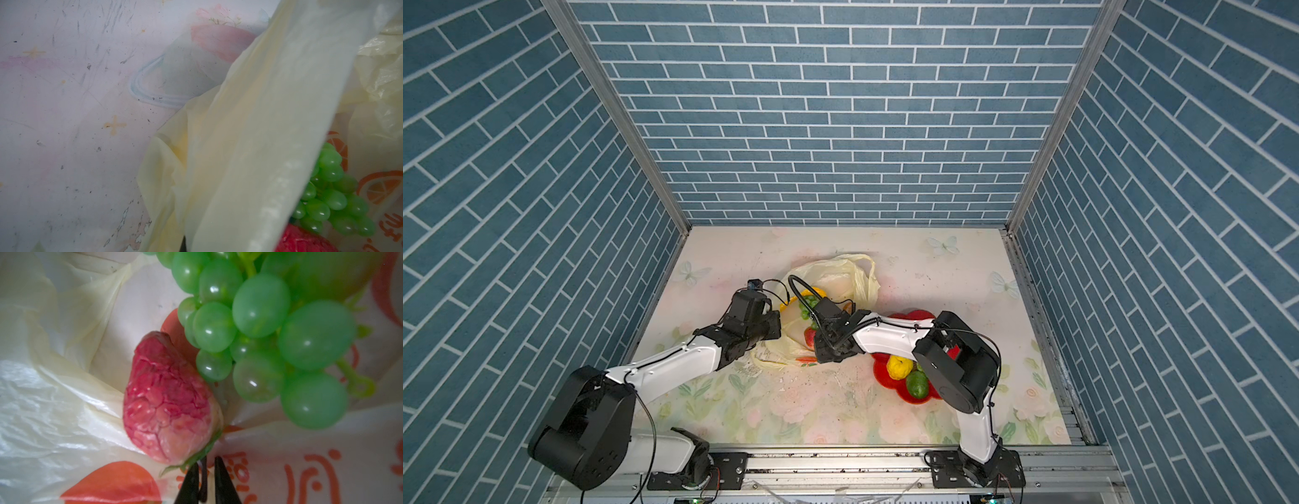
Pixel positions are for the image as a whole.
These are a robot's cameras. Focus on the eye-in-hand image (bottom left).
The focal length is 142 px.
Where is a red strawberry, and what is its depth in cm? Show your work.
Position in the image: (167, 404)
Opposite edges: (132, 366), (199, 451)
Size in the image = sqrt((199 - 132)^2 + (451 - 366)^2) = 108 px
True size ≈ 5.1 cm
Depth = focal length * true size / size in the image = 142 * 5.1 / 108 = 6.7 cm
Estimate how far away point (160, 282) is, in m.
0.102
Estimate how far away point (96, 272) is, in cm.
11.6
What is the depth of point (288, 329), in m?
0.047
